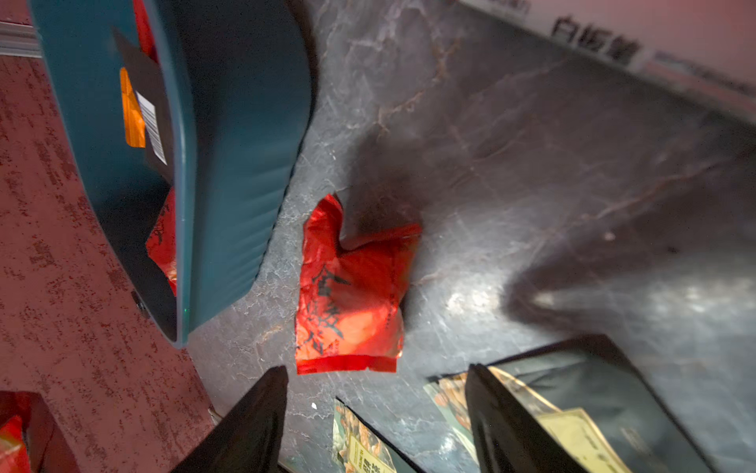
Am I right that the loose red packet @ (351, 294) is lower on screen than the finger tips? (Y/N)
N.
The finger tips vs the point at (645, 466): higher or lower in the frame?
Higher.
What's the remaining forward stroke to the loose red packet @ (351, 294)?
1.8 cm.
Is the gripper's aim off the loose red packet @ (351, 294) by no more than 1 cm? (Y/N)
N.
